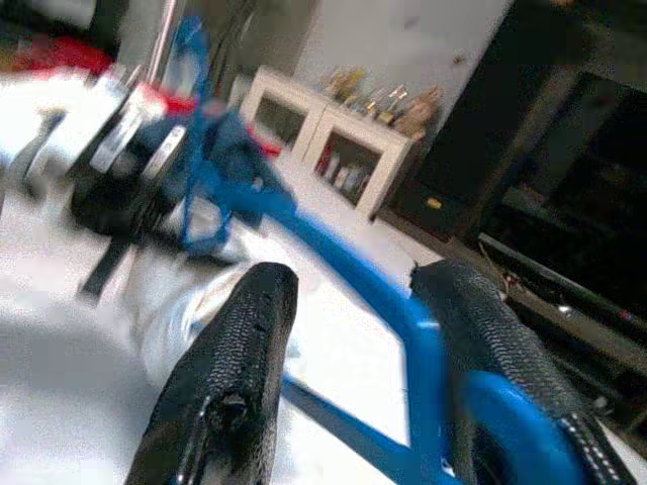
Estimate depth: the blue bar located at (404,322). Roughly 74 mm from the viewpoint.
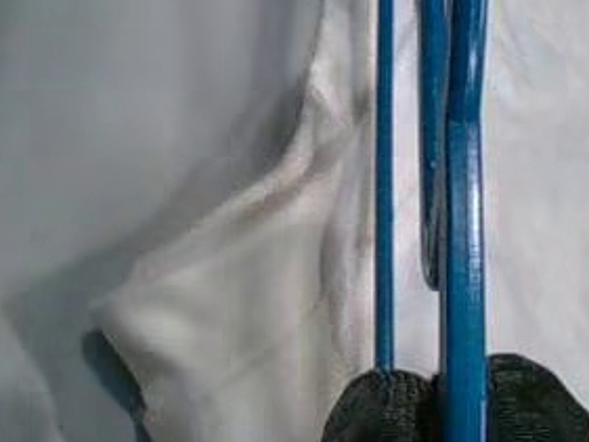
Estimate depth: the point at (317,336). Roughly 180 mm from the viewpoint.
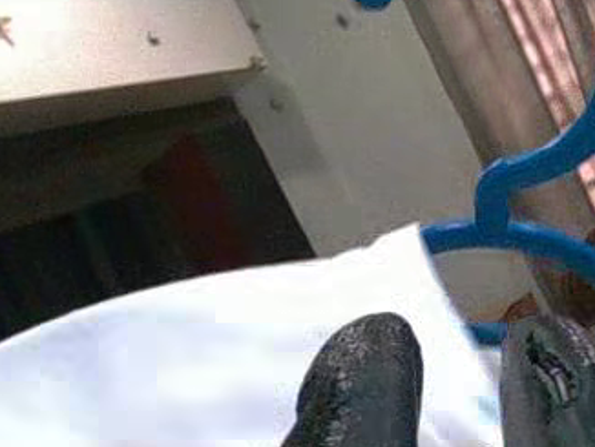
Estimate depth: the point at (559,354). Roughly 76 mm from the viewpoint.
